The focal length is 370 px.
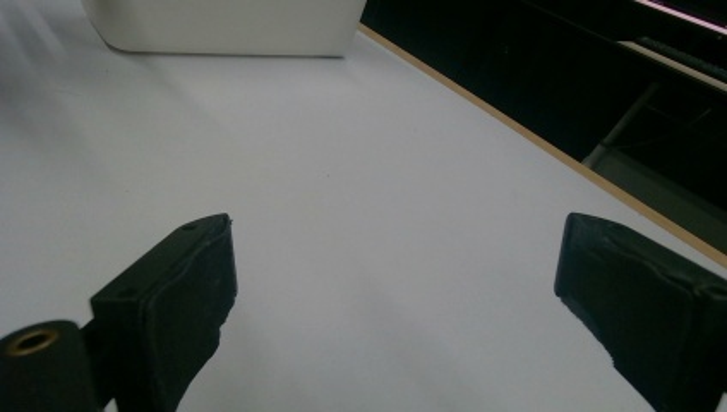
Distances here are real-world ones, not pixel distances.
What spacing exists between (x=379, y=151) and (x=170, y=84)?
7.04 inches

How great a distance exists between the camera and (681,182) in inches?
57.87

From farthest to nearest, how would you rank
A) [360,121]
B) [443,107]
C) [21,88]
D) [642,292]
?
1. [443,107]
2. [360,121]
3. [21,88]
4. [642,292]

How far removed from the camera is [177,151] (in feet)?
0.795

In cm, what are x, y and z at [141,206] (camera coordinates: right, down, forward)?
(-12.0, 0.1, 20.1)

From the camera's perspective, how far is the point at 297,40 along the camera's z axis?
40.4 centimetres

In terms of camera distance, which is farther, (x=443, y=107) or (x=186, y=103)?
(x=443, y=107)

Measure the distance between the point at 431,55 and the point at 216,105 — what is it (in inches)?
56.92

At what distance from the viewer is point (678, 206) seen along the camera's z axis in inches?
56.33

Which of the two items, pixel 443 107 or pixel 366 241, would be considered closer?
pixel 366 241

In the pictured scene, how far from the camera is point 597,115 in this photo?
1.537 meters

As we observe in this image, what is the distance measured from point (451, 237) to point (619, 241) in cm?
18.8

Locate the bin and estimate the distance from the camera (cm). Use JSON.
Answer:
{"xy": [223, 26], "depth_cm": 34.5}

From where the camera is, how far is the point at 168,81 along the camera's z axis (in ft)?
0.991

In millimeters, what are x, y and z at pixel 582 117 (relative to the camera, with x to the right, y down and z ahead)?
(947, -380, 1600)

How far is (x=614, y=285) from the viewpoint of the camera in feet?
0.255

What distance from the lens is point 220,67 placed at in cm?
34.9

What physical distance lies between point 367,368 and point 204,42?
0.322 metres
